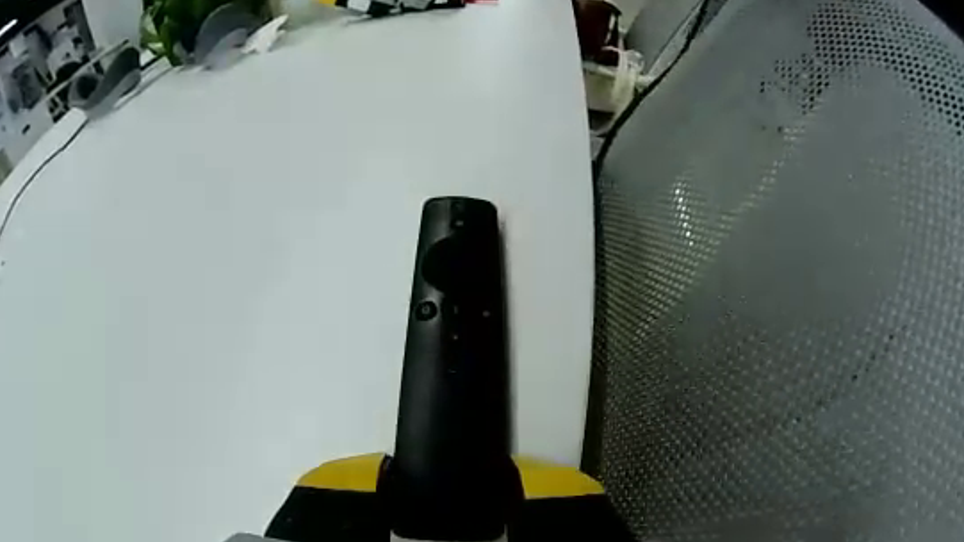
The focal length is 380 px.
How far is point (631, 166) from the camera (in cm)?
18.7
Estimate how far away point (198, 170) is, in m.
0.238
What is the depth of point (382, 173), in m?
0.220
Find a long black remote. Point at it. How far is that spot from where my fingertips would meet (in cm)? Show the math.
Where the fingertips would meet: at (444, 412), depth ≈ 12.4 cm
Long black remote: at (451, 475), depth ≈ 9.8 cm
Ahead = object depth - fingertip depth = 9.8 - 12.4 = -2.6 cm
Right of the fingertips ≈ 0.3 cm
Down from the fingertips ≈ 1.0 cm
Straight-line distance = sqrt(ahead^2 + right^2 + down^2) = sqrt((-2.6)^2 + 0.3^2 + 1.0^2) = 2.8 cm
